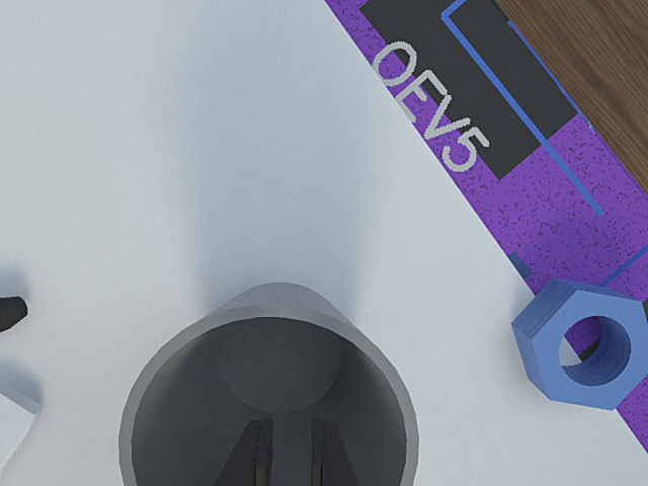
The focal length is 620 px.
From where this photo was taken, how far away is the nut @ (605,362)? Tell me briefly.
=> Around 21.9 cm.
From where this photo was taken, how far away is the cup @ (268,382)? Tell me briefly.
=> Around 22.1 cm.
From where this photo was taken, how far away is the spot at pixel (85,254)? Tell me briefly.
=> Around 21.6 cm.
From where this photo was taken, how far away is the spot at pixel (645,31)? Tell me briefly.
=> Around 107.1 cm.
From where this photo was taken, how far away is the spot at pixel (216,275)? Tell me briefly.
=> Around 21.9 cm.
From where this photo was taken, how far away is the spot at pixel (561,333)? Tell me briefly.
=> Around 20.6 cm.
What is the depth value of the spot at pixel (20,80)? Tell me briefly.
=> 20.7 cm or so.
